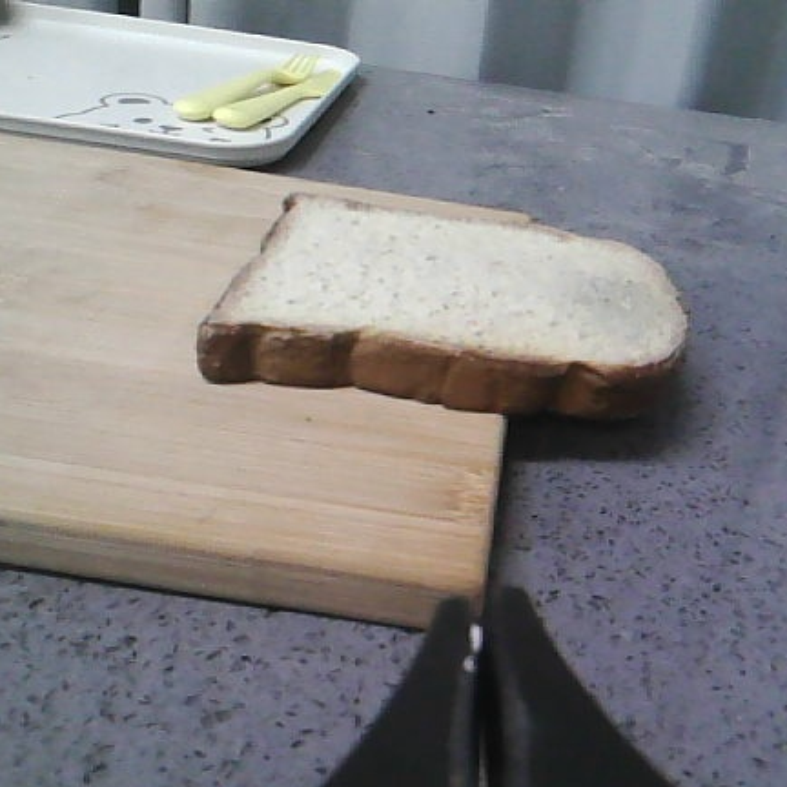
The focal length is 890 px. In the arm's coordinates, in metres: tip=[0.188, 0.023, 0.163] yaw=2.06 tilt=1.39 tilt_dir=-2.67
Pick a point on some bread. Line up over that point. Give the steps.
Bread: at (450, 306)
Spot straight below the gripper: below the image
Gap right in the image ≈ -0.009 m
Gap up in the image ≈ 0.162 m
Image right, in the arm's axes = (cos(yaw), sin(yaw)) = (cos(2.06), sin(2.06)) = (-0.470, 0.883)
Image up, in the arm's axes = (-sin(yaw), cos(yaw)) = (-0.883, -0.470)
Move = gap right × image right + gap up × image up = -0.009 × (-0.470, 0.883) + 0.162 × (-0.883, -0.470) = (-0.139, -0.084) m
New position = tip + move = (0.188, 0.023) + (-0.139, -0.084) = (0.049, -0.061) m
Distance to move = √((-0.139)² + (-0.084)²) = 0.162 m
Lined up before moving (within 0.02 m)? 0.162 ≥ 0.02, so no
